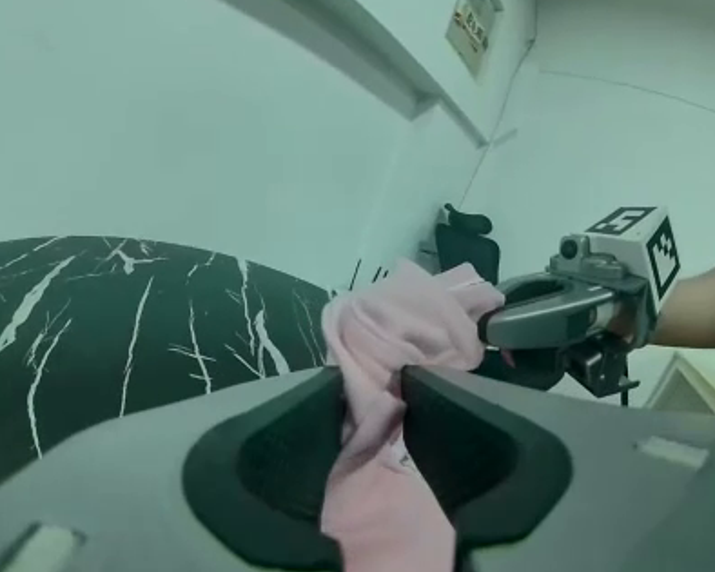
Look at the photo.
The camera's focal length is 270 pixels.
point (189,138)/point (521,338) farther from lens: point (189,138)
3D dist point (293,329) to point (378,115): 1011 millimetres
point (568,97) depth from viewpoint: 1181 millimetres
